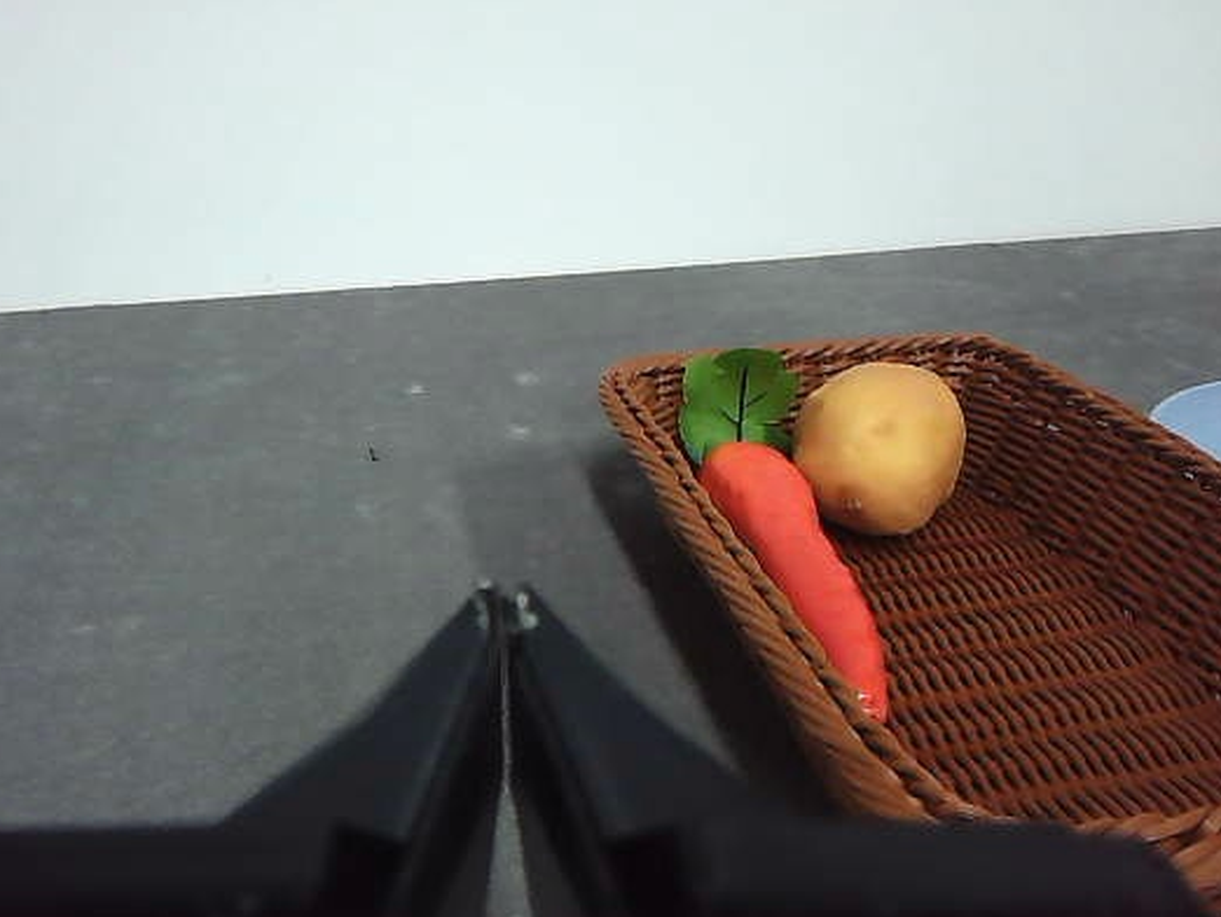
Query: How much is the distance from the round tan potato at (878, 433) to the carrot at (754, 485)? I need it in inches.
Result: 2.0 inches
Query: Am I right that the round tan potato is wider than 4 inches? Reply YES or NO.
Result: NO
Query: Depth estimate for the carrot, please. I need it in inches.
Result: 15.3 inches
